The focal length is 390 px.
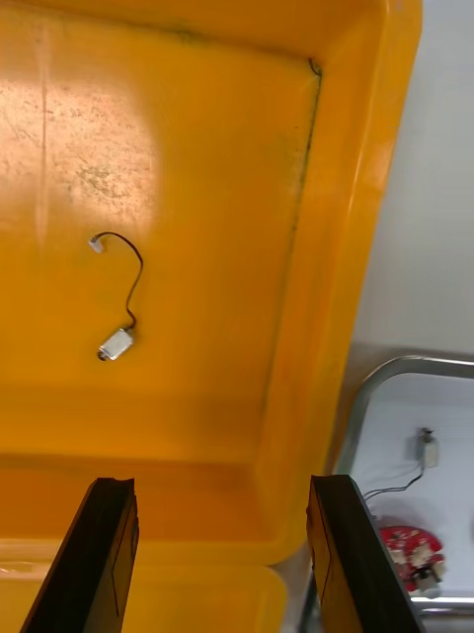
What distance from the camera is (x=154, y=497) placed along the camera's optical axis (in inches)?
9.76

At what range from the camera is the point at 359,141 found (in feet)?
0.565

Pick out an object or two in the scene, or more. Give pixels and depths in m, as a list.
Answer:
- board [409, 549]: 0.303 m

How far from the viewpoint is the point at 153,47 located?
21.2 centimetres

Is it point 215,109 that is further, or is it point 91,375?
point 91,375

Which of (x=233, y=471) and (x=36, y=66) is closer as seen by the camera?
(x=36, y=66)

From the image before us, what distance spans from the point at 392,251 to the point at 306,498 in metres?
0.163

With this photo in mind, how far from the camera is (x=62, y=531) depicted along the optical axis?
21.5 centimetres

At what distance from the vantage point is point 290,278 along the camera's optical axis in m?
0.249

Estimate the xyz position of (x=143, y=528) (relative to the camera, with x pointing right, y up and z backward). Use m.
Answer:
(-0.049, -0.128, -0.223)

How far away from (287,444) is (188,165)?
0.570 feet

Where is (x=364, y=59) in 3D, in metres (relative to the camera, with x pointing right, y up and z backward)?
(0.062, 0.111, -0.173)

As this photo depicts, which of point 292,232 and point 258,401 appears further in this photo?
point 258,401

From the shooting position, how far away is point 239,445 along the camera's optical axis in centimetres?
28.0

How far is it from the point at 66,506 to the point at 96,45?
0.867 feet

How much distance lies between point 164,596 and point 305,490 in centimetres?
18.7

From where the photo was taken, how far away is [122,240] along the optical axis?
0.772 ft

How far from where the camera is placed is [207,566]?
0.222 metres
